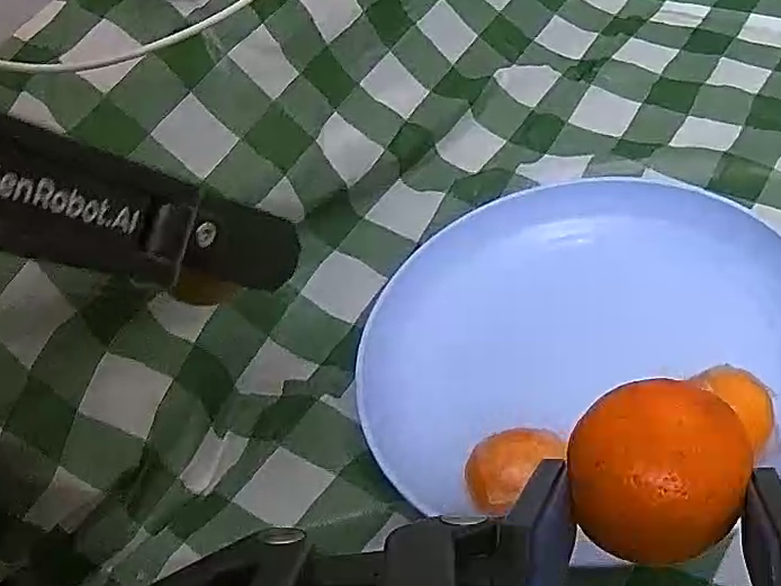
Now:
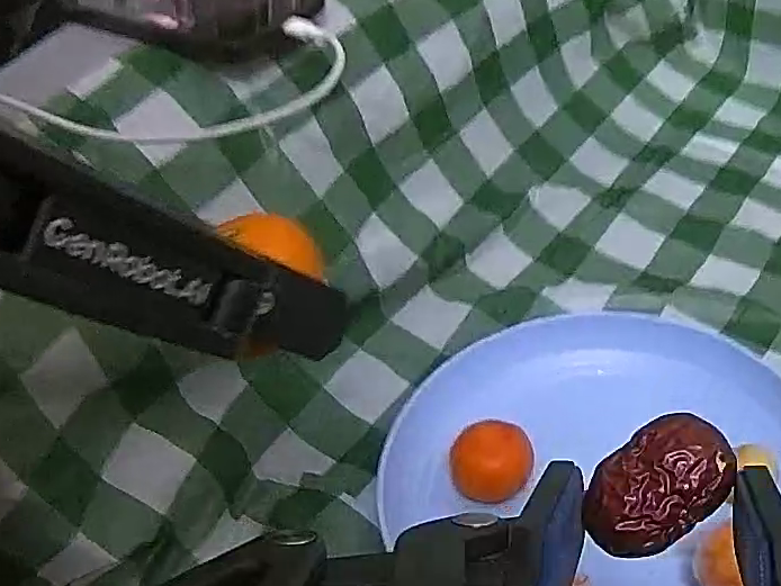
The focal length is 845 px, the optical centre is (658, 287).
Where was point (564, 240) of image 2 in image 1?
[536, 117]
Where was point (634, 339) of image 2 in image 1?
[614, 203]
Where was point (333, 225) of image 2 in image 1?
[293, 128]
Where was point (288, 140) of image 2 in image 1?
[238, 49]
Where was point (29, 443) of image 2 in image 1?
[1, 385]
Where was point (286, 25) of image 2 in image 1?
out of view
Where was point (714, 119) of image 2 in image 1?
out of view
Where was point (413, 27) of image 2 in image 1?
out of view
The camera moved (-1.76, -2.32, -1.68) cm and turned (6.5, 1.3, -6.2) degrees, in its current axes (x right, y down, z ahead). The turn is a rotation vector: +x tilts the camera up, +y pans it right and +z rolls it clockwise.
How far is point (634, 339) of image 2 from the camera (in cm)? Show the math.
Match in image 1: (614, 203)
Lens distortion: small
Corrected for the turn = (614, 203) rotated by (-6.5, -1.3, 6.2) degrees = (599, 294)
Parallax in y = 294 - 339 = -45 px
Pixels from centre = 294 - 287 = 7 px
Depth = (focal length × move down - pixels from centre × move ahead) / parallax = (845 × (-2.32) - 7 × (-1.68)) / (-45) = (-1960.4 - (-11.76)) / (-45) = -1948.64 / (-45) = 43.3 cm
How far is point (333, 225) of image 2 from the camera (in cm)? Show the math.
Match in image 1: (293, 128)
Lens distortion: too large to triangulate
Depth by eye ≈ 39.4 cm
